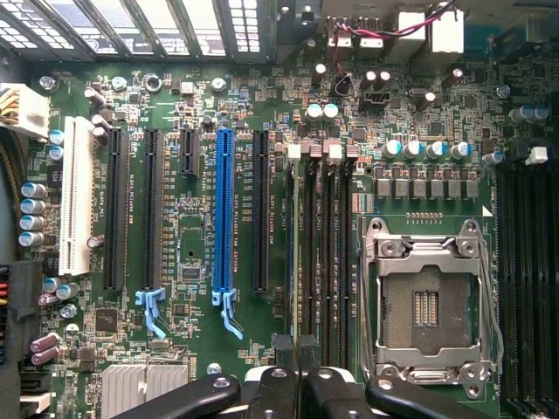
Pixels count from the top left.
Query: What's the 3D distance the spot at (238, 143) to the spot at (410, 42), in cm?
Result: Around 10.9 cm.
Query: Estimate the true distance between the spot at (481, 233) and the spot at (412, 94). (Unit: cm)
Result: Around 9.3 cm.
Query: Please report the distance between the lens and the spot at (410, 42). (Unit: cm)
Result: Around 18.3 cm.
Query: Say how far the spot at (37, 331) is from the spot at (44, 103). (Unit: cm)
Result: Around 13.0 cm.
